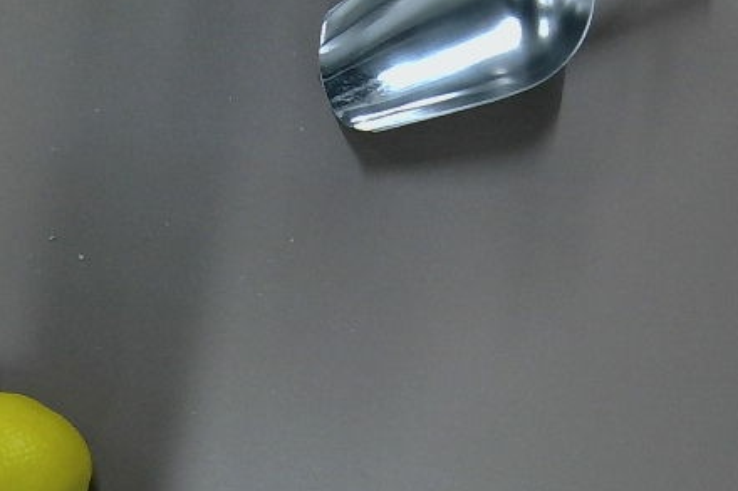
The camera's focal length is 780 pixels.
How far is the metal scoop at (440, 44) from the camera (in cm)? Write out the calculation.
Real size ≈ 13.8 cm
Edge pixels: (321, 44), (581, 44)
Size in pixels = 581 − 321 = 260 px
Depth = focal length × real size ÷ size in pixels = 780 × 13.8 ÷ 260 = 41.4 cm
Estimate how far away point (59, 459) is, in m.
0.389
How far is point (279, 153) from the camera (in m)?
0.440
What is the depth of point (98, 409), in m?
0.436
